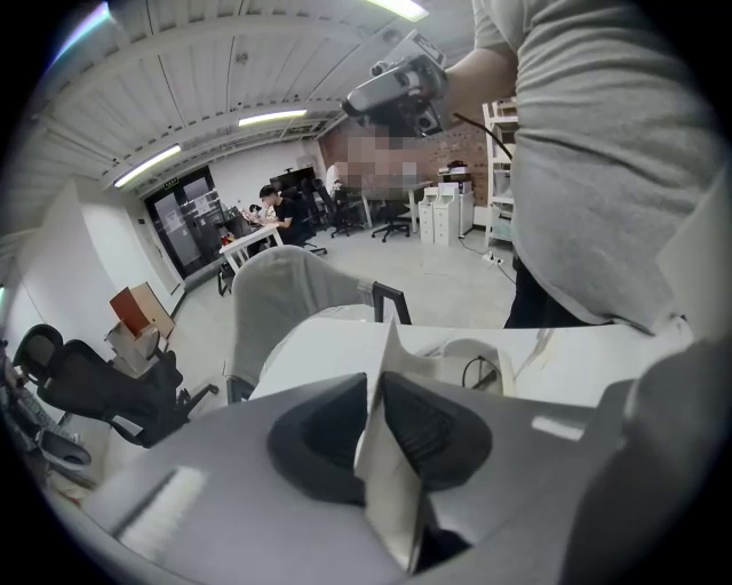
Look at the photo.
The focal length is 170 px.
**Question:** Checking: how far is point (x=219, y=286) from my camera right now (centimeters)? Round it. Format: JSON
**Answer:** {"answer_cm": 227}

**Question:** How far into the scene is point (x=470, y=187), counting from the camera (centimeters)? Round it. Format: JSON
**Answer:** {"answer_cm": 204}

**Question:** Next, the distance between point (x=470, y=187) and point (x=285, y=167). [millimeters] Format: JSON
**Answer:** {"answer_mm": 4450}

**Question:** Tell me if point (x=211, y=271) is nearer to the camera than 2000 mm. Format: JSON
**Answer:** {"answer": false}

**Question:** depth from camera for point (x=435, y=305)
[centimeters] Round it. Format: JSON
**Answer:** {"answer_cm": 130}

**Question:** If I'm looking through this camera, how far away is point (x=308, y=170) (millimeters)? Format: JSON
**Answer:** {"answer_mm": 4097}

